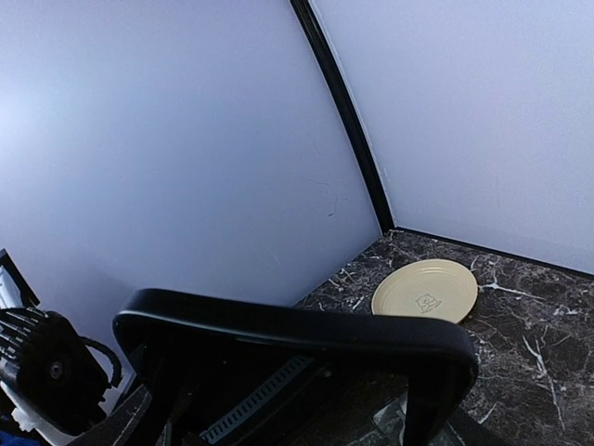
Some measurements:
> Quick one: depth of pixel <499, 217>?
21.2 inches
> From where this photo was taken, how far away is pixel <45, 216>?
19.0 inches
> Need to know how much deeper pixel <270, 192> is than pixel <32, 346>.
24.7 inches
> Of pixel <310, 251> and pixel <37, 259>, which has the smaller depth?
pixel <37, 259>
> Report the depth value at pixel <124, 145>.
21.4 inches
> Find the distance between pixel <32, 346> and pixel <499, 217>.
27.1 inches
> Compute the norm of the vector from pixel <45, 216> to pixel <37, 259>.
3.4 inches
